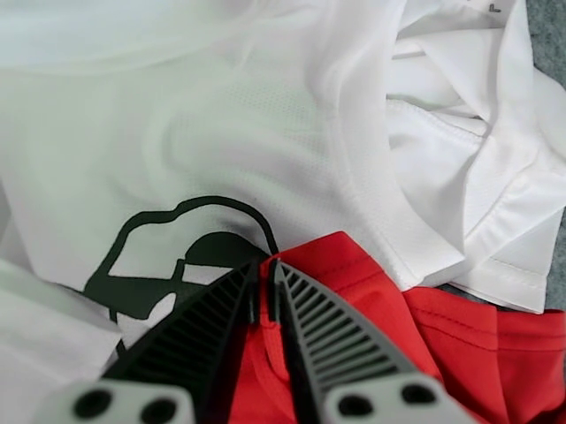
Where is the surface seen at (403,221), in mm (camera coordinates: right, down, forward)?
(46, 5, 147)

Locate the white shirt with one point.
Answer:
[221,133]

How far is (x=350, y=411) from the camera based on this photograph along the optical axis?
73 mm

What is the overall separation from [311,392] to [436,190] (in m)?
0.110

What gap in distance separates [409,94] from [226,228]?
0.289ft

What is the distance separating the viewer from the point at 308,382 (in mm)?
80

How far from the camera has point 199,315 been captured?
0.100 m

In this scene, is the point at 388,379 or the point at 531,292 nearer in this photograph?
the point at 388,379

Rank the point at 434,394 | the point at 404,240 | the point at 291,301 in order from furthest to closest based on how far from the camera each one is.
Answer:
the point at 404,240 → the point at 291,301 → the point at 434,394

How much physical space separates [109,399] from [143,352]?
1.6 centimetres

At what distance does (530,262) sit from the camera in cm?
17.4

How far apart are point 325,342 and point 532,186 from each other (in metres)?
0.126

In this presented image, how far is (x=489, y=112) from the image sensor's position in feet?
0.521

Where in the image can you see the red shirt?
(354,305)

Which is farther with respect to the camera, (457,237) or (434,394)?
(457,237)

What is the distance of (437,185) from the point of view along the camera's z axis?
0.161 meters

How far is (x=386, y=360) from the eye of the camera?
3.29 inches

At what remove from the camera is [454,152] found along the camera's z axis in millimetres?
161

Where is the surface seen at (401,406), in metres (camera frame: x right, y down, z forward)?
(0.022, 0.035, 0.070)
